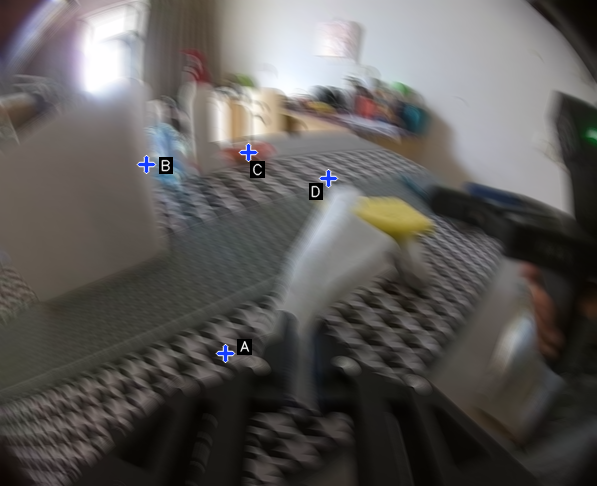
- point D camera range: 339 mm
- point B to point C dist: 227 mm
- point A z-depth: 136 mm
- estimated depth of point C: 345 mm
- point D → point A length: 291 mm
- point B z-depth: 145 mm
